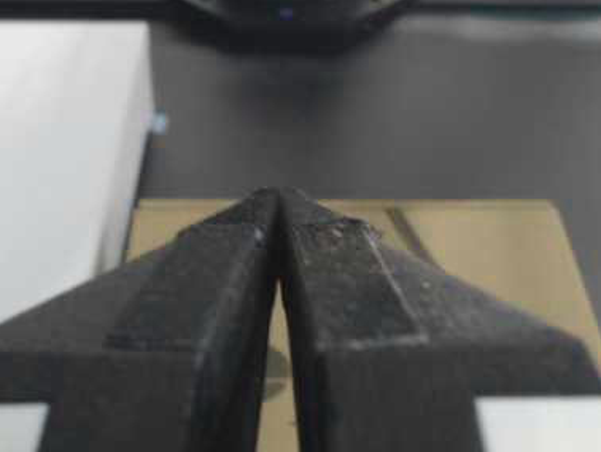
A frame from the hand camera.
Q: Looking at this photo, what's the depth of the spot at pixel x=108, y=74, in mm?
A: 478 millimetres
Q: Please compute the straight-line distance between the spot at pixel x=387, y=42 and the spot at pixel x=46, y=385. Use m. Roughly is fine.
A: 0.64 metres
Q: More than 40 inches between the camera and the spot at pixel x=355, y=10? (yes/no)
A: no
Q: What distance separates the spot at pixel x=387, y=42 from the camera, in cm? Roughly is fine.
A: 70 centimetres
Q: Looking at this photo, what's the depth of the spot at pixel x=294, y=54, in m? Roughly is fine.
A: 0.67 metres
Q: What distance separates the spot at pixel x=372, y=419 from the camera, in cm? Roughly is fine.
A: 8 centimetres
